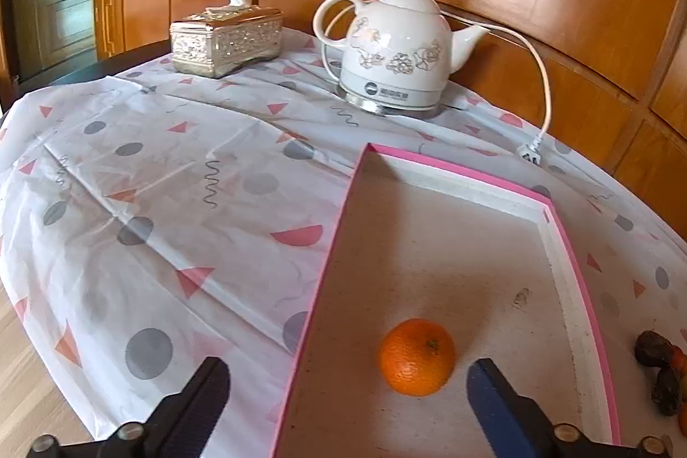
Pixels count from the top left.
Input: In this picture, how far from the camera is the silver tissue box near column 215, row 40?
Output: 399 millimetres, roughly.
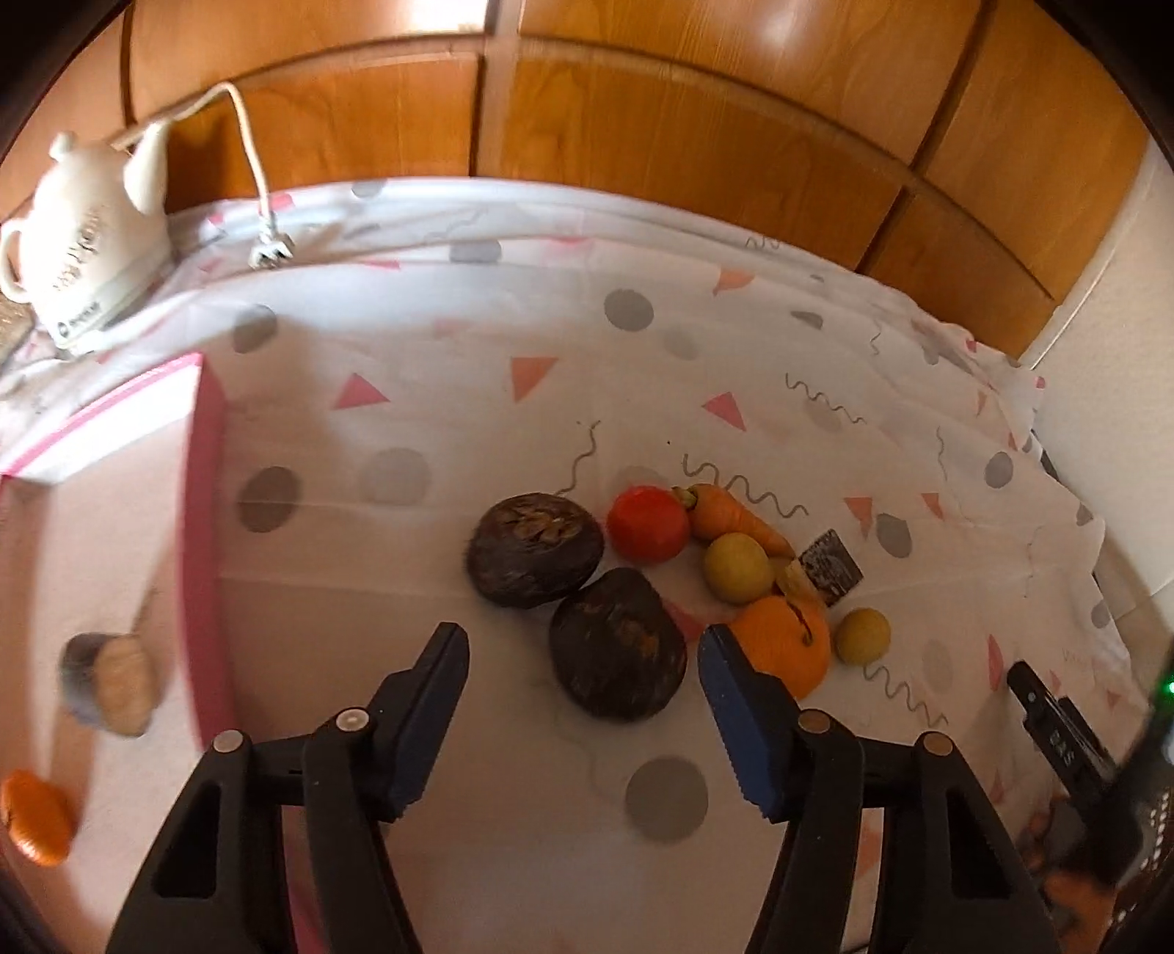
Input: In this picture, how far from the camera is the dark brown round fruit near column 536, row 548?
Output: 138 millimetres, roughly.
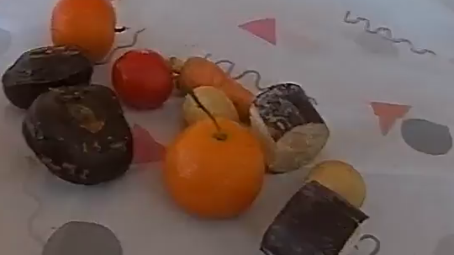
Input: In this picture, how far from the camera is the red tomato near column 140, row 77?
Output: 247 millimetres, roughly.
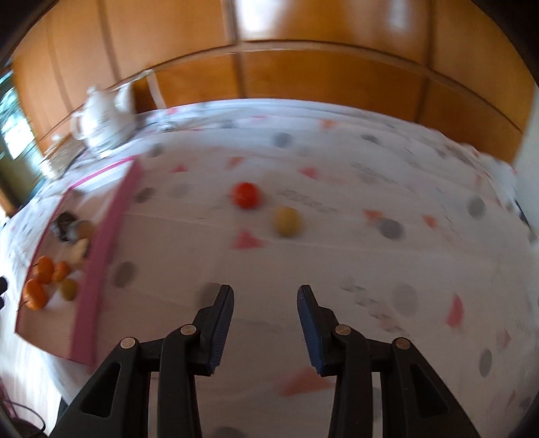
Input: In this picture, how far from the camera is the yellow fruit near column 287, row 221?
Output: 183 millimetres, roughly.
